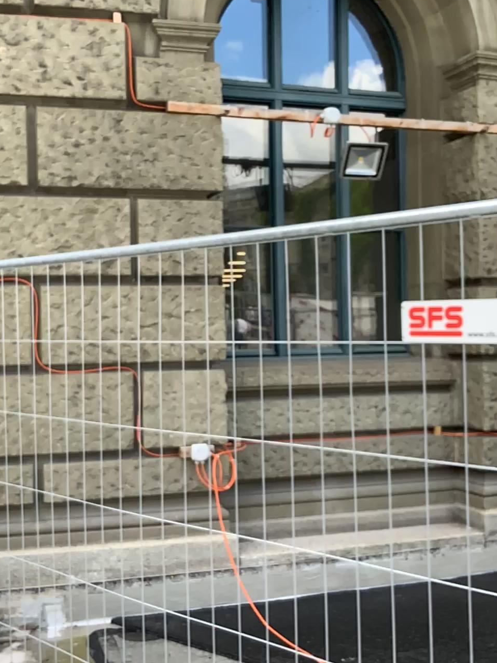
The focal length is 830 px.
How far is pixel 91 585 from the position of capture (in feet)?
15.5

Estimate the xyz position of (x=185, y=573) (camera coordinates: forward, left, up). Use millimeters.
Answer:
(4804, 367, -1397)

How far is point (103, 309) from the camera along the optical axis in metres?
4.70

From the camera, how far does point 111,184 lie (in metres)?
4.80

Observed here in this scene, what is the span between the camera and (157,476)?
16.0 ft

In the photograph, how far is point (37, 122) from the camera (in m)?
4.70

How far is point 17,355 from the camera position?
4.62m

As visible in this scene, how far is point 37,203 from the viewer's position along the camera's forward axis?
4.69 metres

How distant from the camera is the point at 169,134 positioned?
4.87 m

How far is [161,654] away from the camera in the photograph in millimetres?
4118
